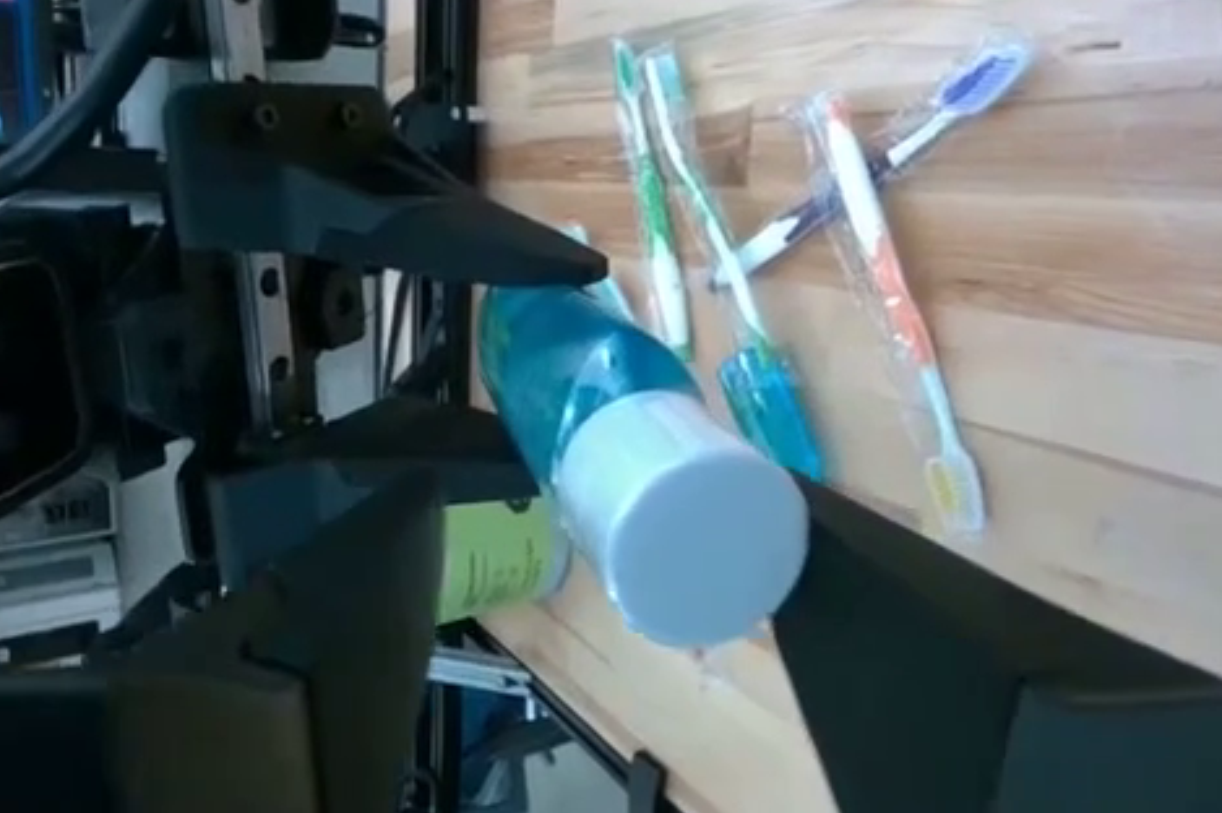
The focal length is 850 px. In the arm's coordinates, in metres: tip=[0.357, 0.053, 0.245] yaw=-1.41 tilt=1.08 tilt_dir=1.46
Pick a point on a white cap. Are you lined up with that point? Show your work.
White cap: pixel (689, 532)
Where the gripper would land if lowered straight down: (601, 498)
Gap right in the picture ~ 0.023 m
Gap up in the picture ~ 0.003 m
Picture right, in the arm's axes = (cos(yaw), sin(yaw)) = (cos(-1.41), sin(-1.41)) = (0.160, -0.987)
Picture up, in the arm's axes = (-sin(yaw), cos(yaw)) = (0.987, 0.160)
Move = gap right * picture right + gap up * picture up = 0.023 * (0.160, -0.987) + 0.003 * (0.987, 0.160) = (0.007, -0.022) m
Target = tip + move = (0.357, 0.053) + (0.007, -0.022) = (0.364, 0.031) m
Distance to move = sqrt(0.007**2 + (-0.022)**2) = 0.023 m
Lined up (within 0.02 m)? 0.023 >= 0.02, so no
